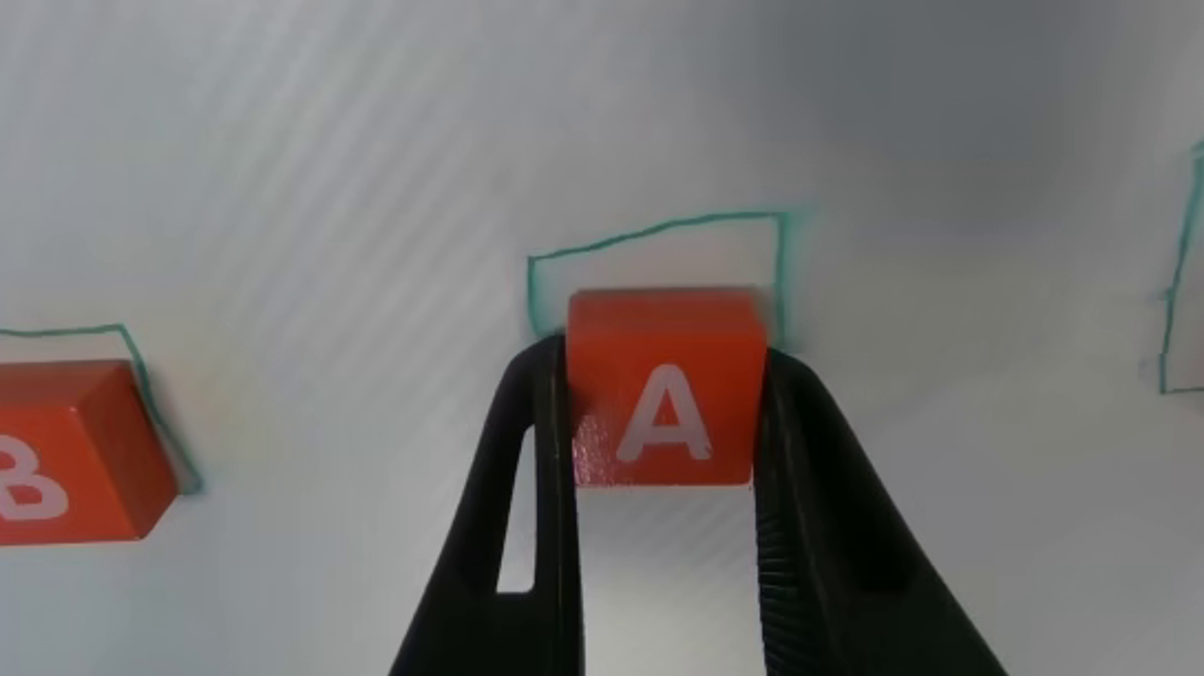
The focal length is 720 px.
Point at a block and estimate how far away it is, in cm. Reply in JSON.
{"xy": [29, 434], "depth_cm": 11.3}
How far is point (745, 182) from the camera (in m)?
0.11
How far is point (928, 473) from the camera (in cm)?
14.0
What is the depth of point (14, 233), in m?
0.11
